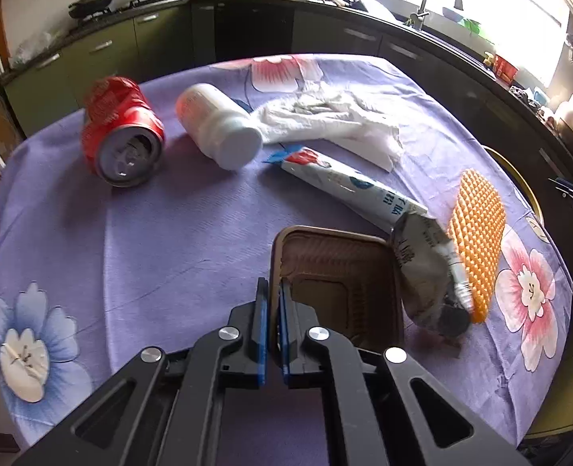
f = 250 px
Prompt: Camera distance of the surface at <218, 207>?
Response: 6.5 in

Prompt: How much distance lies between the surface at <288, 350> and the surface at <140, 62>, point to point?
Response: 67.8 in

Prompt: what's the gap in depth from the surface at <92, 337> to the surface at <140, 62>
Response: 37.3 in

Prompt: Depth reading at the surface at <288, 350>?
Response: 2.9 in

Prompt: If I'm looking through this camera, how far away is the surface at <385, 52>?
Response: 24.9 in

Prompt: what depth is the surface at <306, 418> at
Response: 4.0 in

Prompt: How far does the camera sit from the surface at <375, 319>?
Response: 5.0 in

